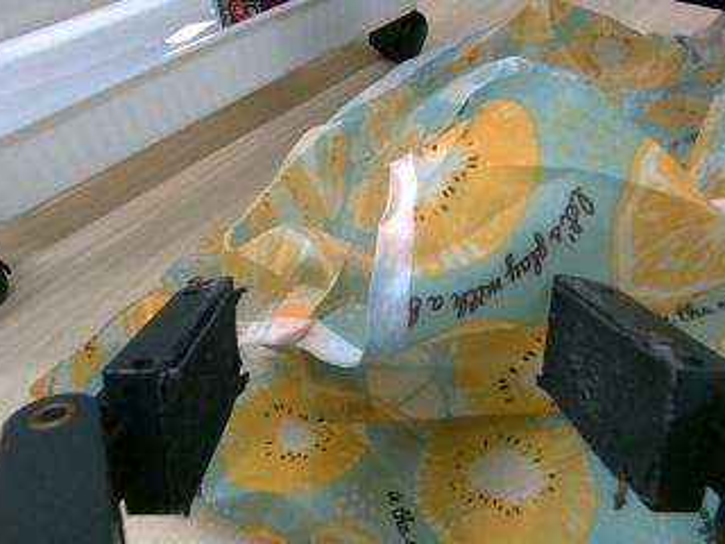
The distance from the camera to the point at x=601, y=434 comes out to 8 cm.
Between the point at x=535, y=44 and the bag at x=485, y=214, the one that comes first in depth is the bag at x=485, y=214.
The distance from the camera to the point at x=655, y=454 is 7 cm.
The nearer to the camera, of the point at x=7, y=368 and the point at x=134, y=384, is the point at x=134, y=384.
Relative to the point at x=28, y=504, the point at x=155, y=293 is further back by 13 cm.
